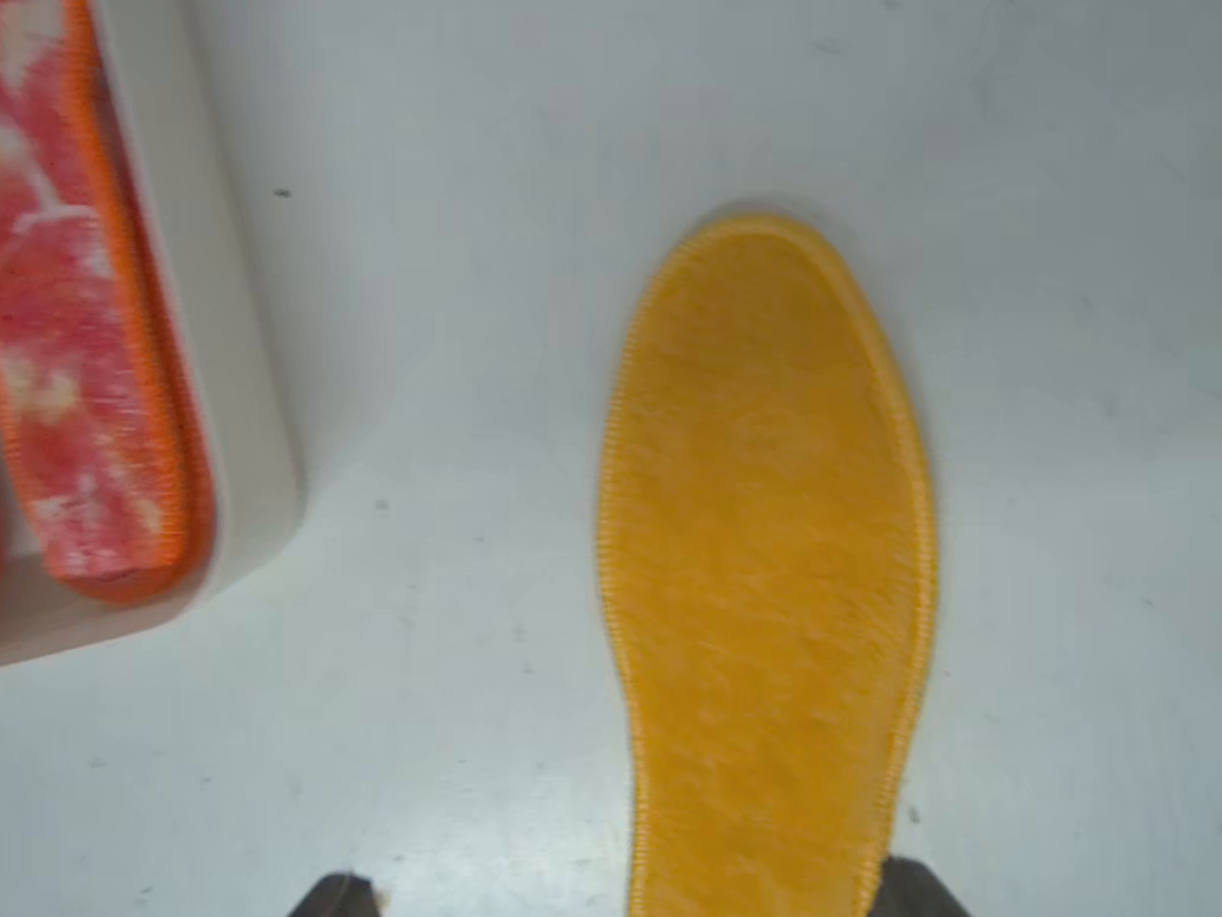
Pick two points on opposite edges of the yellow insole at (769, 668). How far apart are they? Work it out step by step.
True span ≈ 7.0 cm
Edges: (620, 668), (925, 668)
Span in the image = 925 − 620 = 305 px
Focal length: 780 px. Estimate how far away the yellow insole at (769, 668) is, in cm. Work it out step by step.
Depth = focal length × true span / span in the image = 780 × 7.0 / 305 = 17.9 cm
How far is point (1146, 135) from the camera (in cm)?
16.9
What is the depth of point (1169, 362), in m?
0.170
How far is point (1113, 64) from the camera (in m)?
0.170
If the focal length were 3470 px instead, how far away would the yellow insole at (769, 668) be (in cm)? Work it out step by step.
Depth = focal length × true span / span in the image = 3470 × 7.0 / 305 = 79.6 cm
